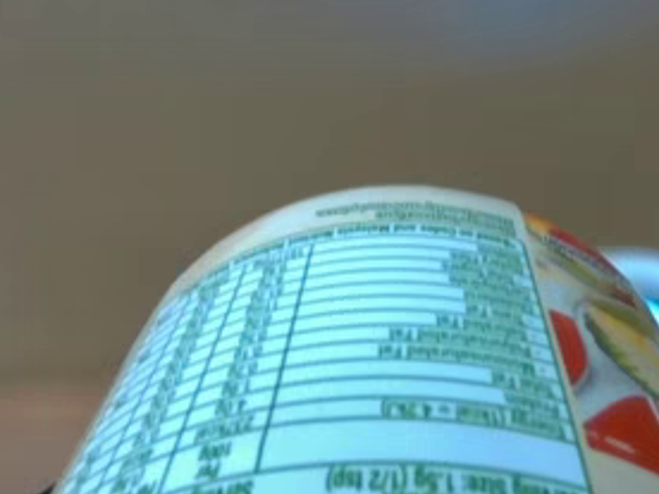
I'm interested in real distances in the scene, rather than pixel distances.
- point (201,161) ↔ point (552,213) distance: 107 mm
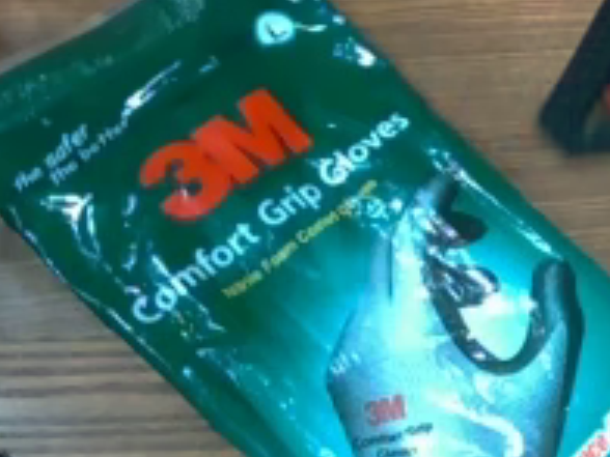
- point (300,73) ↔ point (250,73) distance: 17 mm
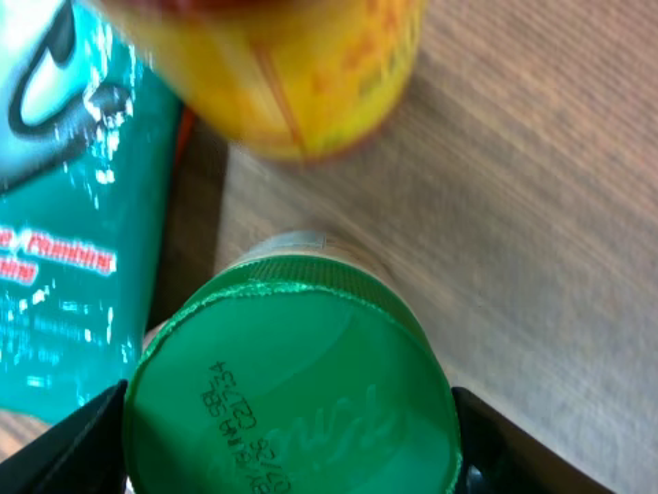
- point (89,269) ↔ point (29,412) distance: 54 mm
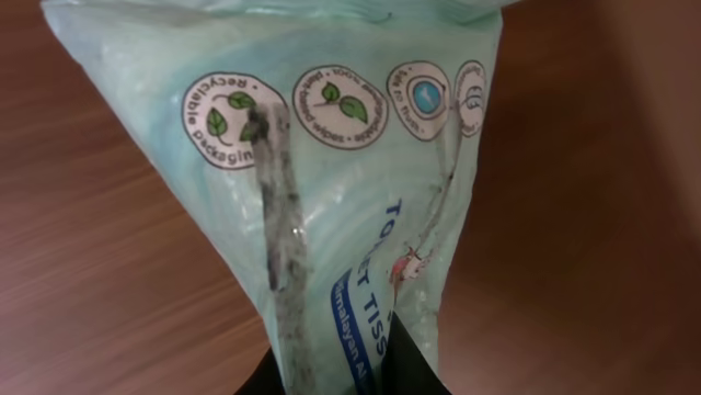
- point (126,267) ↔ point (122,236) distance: 17 mm
